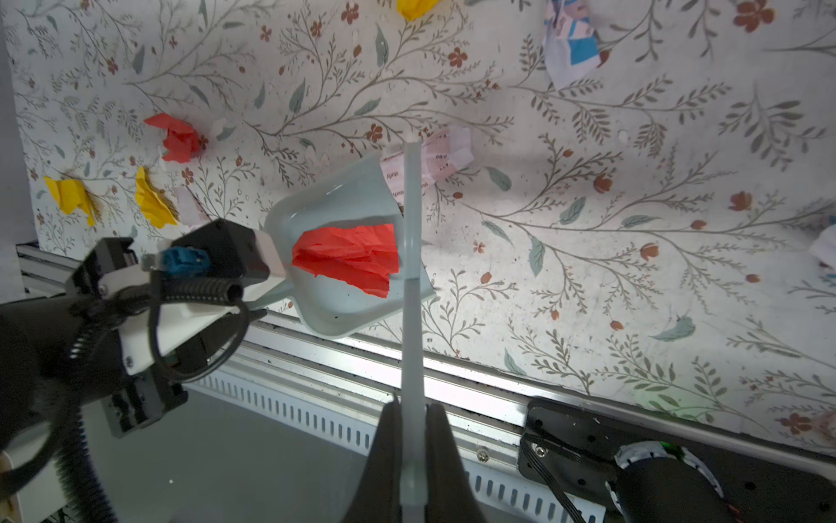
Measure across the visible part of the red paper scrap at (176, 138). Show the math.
Real span ≈ 5.8 cm
Edges: (164, 113), (187, 161)
Span in pixels = √((187 − 164)² + (161 − 113)²) = 53 px
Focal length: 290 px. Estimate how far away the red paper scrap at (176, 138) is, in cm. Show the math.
Distance from the camera = focal length × real span / span in pixels = 290 × 5.8 / 53 = 31.7 cm
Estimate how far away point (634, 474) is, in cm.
21.6
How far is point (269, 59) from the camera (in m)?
0.286
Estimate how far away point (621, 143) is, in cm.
20.7
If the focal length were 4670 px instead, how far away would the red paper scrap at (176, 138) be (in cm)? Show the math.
Distance from the camera = focal length × real span / span in pixels = 4670 × 5.8 / 53 = 511.1 cm
